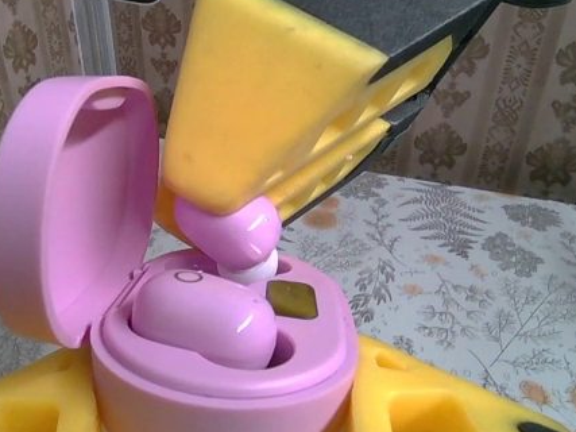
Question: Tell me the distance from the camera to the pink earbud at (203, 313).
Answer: Approximately 6.9 centimetres.

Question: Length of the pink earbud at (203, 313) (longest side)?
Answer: 2.0 centimetres end to end.

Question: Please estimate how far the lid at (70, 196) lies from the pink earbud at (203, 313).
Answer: ~3.1 centimetres

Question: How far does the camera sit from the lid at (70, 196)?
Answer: 8.5 centimetres from the camera.

